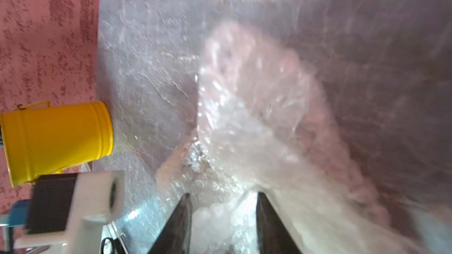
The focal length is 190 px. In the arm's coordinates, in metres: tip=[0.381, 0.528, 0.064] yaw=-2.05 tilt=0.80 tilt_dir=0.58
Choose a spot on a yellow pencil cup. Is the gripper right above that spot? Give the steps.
Yellow pencil cup: pixel (55, 138)
Going straight down, the gripper lands at: (265, 174)
Error right in the image ≈ -0.282 m
Error up in the image ≈ -0.017 m (measured in the arm's xy plane; from this camera angle, the point appears above the landing spot)
Image right, in the arm's axes = (cos(yaw), sin(yaw)) = (cos(-2.05), sin(-2.05)) = (-0.461, -0.887)
Image up, in the arm's axes = (-sin(yaw), cos(yaw)) = (0.887, -0.461)
Move = error right × image right + error up × image up = -0.282 × (-0.461, -0.887) + (-0.017) × (0.887, -0.461) = (0.115, 0.258) m
New position = tip + move = (0.381, 0.528) + (0.115, 0.258) = (0.496, 0.786) m
Length of the move = √(0.115² + 0.258²) = 0.282 m
Lined up (within 0.02 m)? 0.282 ≥ 0.02, so no
